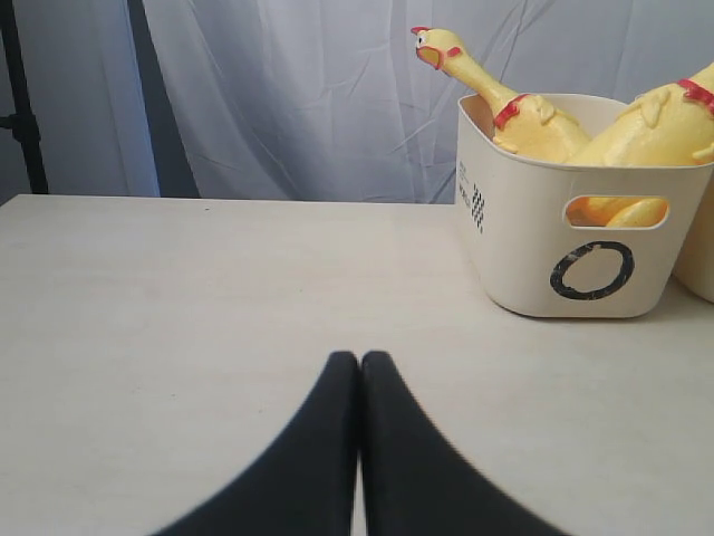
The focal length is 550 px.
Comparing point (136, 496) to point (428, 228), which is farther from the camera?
point (428, 228)

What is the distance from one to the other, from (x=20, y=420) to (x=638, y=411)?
16.51 inches

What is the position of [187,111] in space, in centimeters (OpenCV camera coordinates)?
(-28.0, -22.0, 92.1)

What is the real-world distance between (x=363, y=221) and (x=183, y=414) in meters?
0.33

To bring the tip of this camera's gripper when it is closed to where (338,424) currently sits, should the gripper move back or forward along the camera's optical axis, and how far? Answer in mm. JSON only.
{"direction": "back", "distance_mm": 35}

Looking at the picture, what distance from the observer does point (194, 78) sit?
88.1 cm

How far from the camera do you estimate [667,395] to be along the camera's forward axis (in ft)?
1.31

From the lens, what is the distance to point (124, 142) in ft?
3.43

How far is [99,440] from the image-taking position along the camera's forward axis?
35.4 centimetres

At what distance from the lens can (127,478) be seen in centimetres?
33.0

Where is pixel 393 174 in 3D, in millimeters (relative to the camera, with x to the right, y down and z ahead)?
(59, -107, 862)

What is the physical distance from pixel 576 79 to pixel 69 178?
898 millimetres

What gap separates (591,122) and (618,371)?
0.31 meters

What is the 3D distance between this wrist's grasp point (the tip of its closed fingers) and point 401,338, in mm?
338

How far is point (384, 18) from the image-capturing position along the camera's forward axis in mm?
745

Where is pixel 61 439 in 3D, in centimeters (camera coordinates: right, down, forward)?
(-18.7, 12.5, 35.4)

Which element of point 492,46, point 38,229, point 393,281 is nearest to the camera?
point 393,281

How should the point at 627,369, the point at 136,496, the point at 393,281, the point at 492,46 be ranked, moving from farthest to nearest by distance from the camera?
the point at 492,46
the point at 393,281
the point at 627,369
the point at 136,496

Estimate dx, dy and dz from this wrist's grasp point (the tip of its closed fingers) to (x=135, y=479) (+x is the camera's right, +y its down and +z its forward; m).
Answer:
(-0.132, 0.108, 0.210)

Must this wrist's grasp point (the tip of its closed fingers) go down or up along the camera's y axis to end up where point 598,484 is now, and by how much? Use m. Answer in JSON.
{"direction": "down", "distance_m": 0.112}

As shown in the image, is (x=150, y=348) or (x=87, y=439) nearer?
(x=87, y=439)

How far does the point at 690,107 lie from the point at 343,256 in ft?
1.08

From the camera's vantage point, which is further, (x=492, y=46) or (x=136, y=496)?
(x=492, y=46)

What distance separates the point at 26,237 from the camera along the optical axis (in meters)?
0.60

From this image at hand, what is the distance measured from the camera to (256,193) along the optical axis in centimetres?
98.2

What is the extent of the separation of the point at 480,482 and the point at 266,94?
2.737 feet

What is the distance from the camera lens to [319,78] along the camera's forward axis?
0.80 meters
